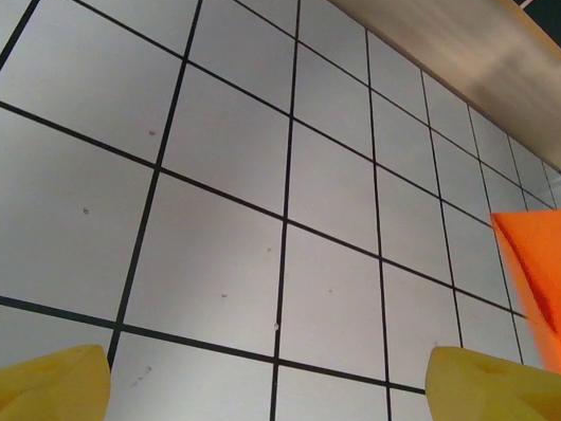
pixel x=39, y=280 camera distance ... 0.195 metres
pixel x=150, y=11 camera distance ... 0.308 metres
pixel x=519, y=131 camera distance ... 0.691 metres
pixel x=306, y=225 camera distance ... 0.318 metres
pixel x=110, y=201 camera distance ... 0.233 metres
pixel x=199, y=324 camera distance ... 0.237 metres
